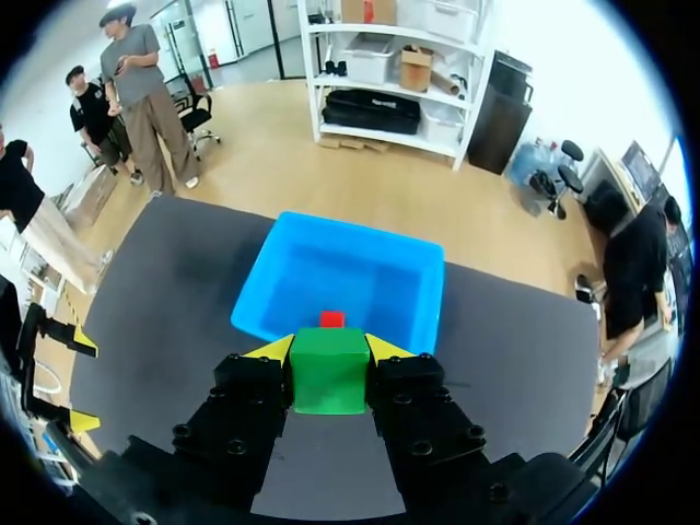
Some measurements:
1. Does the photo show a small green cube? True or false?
true
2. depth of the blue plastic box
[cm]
27.9
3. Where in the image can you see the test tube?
test tube not found
